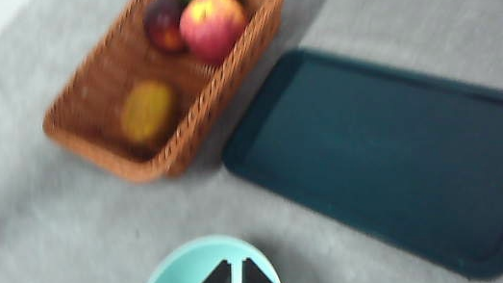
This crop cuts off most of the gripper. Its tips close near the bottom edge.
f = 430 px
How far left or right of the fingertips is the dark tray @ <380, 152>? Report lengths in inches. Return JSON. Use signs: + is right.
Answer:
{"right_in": 5.1}
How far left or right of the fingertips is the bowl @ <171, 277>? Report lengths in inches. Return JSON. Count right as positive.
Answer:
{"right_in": -2.1}
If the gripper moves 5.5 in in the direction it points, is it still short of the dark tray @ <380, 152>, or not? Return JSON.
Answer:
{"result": true}
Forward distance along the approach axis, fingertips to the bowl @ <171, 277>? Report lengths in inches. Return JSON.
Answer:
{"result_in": 7.8}
